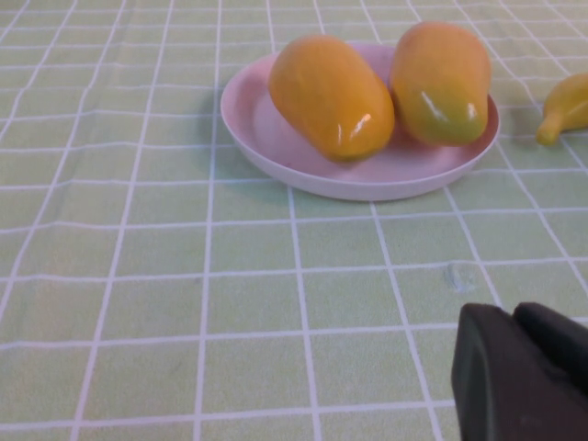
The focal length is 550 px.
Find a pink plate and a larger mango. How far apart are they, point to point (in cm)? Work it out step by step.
Pink plate: pixel (409, 169), depth ≈ 35.4 cm
Larger mango: pixel (327, 92), depth ≈ 33.0 cm
Gap in the image plane ≈ 6.9 cm
Depth gap = 35.4 - 33.0 = 2.4 cm
Total distance = √(gap in the image plane² + depth gap²) = √(6.9² + 2.4²) = 7.3 cm
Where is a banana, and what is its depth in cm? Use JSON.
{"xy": [566, 101], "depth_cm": 37.1}
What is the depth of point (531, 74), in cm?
45.9
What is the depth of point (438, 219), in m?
0.322
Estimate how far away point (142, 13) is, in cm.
54.9
